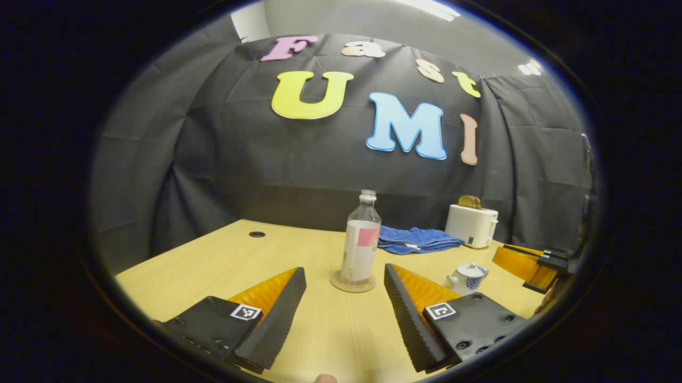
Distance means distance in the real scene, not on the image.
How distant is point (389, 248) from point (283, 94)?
2.604 ft

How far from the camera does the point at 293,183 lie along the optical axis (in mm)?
610

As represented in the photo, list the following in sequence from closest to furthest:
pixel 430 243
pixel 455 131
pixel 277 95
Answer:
pixel 430 243 → pixel 277 95 → pixel 455 131

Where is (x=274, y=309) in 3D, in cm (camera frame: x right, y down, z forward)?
(-3.9, 7.6, 7.1)

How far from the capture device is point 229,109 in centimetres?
55.1

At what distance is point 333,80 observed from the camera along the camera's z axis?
23.61 inches

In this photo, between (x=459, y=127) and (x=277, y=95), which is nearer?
(x=277, y=95)

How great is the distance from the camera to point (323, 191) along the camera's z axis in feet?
2.043

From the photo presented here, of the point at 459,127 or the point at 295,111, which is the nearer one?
the point at 295,111

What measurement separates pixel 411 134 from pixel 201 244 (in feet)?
2.863

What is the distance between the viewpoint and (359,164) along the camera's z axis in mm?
632

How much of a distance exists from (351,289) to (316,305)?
7.9 cm

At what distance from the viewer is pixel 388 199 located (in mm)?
652

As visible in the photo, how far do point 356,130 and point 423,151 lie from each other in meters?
0.303

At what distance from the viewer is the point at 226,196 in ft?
1.902

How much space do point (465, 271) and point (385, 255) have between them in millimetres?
269

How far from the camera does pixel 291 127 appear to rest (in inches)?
23.56

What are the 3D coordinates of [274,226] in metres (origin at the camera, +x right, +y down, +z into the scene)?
(-0.260, 0.143, 0.609)

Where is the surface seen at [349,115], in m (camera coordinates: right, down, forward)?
(0.029, -0.361, 0.619)

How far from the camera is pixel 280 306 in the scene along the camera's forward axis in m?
0.076

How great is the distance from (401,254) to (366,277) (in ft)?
0.733

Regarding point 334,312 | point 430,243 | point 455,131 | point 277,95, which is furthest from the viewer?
point 455,131

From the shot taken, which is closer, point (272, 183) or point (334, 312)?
point (334, 312)
